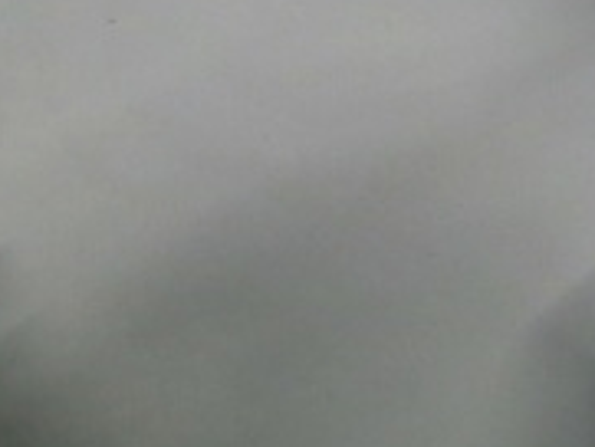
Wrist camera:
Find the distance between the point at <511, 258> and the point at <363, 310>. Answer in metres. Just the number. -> 0.026
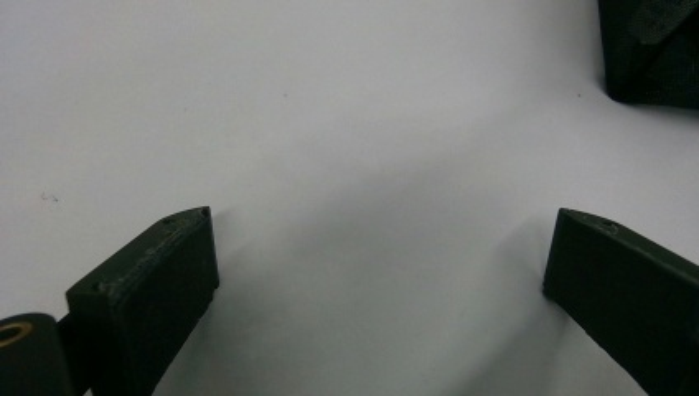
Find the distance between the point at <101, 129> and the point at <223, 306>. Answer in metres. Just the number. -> 0.083
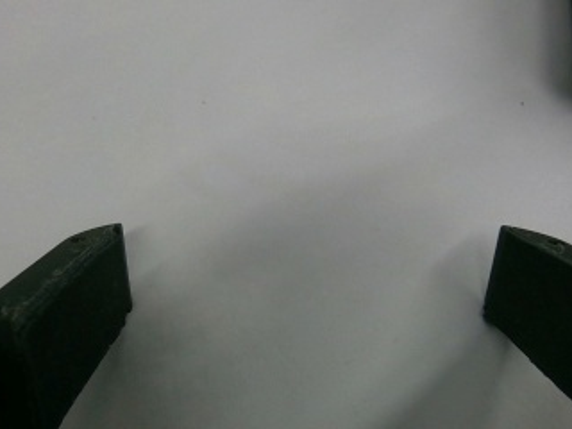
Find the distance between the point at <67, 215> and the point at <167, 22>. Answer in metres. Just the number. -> 0.088
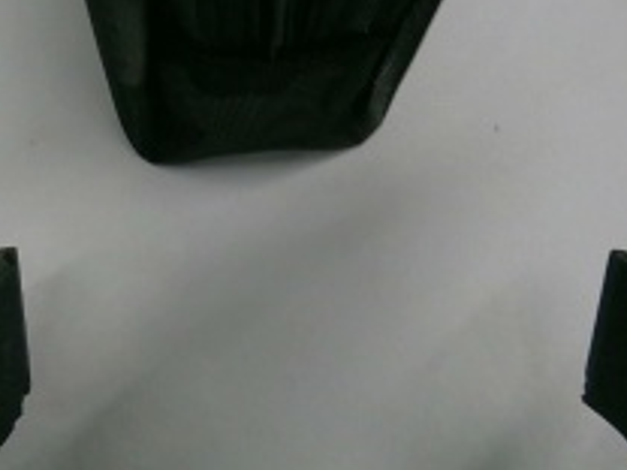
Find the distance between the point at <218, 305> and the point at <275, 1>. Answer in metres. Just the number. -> 0.059
